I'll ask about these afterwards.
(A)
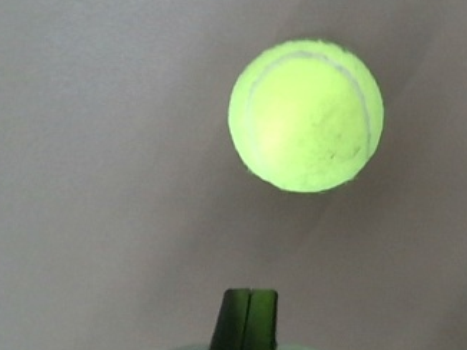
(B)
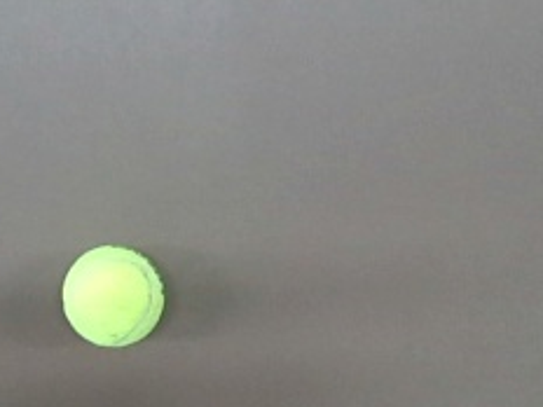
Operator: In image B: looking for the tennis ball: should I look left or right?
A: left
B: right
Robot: A
